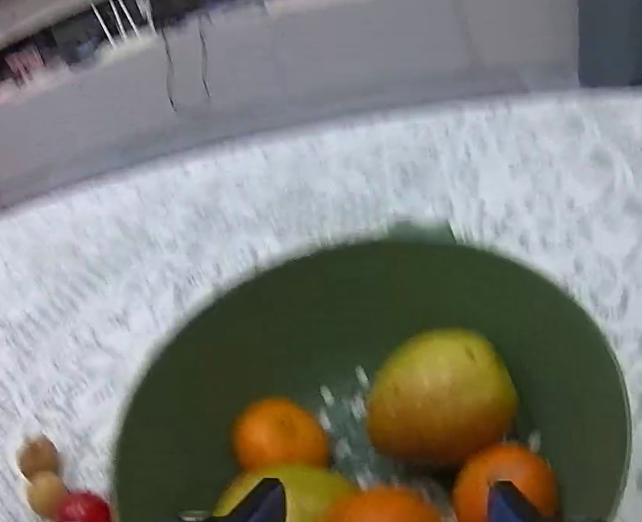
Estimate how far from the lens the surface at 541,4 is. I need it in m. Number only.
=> 1.499
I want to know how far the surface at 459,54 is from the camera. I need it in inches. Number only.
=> 64.2
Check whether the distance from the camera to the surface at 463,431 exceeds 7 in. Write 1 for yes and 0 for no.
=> 1
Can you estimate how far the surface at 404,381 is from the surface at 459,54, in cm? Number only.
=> 159.5
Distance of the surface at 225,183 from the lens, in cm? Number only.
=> 53.7
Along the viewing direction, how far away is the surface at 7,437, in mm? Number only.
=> 348
